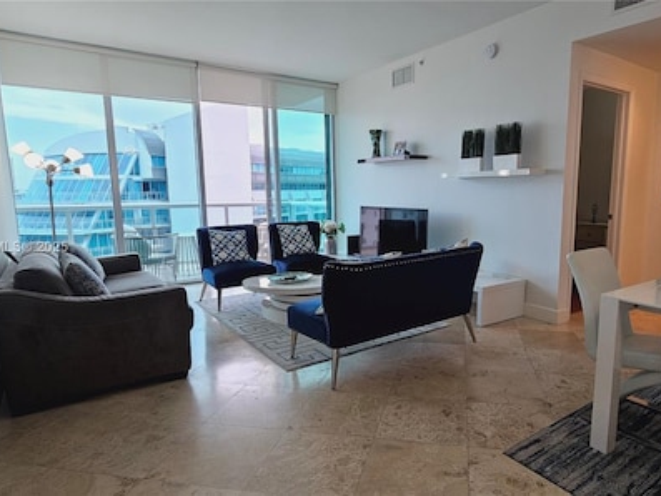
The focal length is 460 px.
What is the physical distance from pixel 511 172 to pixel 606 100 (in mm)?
1931

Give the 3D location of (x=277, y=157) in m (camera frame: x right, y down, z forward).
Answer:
(-0.68, -1.22, 6.27)

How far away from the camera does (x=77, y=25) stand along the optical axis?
4.46 meters

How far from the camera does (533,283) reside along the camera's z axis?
3863 millimetres

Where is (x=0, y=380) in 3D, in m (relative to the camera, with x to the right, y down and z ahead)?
(-1.85, 0.75, 2.86)

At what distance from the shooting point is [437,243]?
4884mm

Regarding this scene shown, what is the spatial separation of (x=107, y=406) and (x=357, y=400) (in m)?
1.37

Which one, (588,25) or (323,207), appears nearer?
(588,25)

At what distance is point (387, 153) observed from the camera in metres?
5.53

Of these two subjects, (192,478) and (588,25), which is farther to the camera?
(588,25)

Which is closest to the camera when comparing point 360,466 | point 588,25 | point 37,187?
point 360,466

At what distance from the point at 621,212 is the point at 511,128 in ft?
4.86

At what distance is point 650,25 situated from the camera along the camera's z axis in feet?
9.63

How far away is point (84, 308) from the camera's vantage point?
8.77 ft

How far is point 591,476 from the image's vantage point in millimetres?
1771

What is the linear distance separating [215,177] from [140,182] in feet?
2.78

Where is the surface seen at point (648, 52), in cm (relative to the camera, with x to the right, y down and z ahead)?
(266, -164, 350)

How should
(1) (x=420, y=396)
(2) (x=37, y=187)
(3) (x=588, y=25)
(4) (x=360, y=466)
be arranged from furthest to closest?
(2) (x=37, y=187) > (3) (x=588, y=25) > (1) (x=420, y=396) > (4) (x=360, y=466)

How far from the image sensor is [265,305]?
3927 mm

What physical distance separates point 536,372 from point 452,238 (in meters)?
2.09

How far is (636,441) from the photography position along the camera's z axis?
1.97 m

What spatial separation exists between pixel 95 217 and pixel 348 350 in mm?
3721

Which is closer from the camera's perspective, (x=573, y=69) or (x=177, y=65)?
(x=573, y=69)
